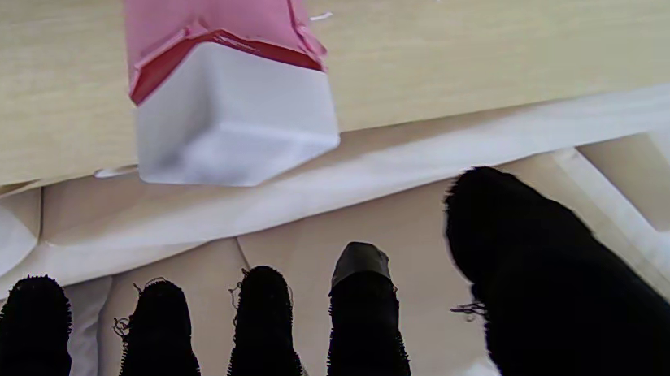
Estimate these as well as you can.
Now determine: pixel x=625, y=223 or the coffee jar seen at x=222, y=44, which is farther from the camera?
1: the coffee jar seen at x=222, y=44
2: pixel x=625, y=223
2: pixel x=625, y=223

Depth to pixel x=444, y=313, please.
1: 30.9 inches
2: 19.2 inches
2: 19.2 inches

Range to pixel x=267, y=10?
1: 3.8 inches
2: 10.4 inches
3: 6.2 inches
3: 6.2 inches

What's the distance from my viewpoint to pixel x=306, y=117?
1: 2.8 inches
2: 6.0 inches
2: 6.0 inches

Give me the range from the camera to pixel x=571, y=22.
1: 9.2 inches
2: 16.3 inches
2: 16.3 inches

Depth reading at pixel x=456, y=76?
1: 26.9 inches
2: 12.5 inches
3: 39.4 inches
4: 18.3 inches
4: 18.3 inches

